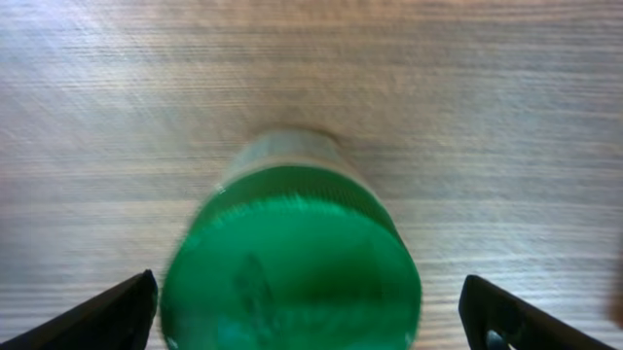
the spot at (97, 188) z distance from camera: 152 mm
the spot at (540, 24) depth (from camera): 136 mm
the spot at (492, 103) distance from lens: 146 mm
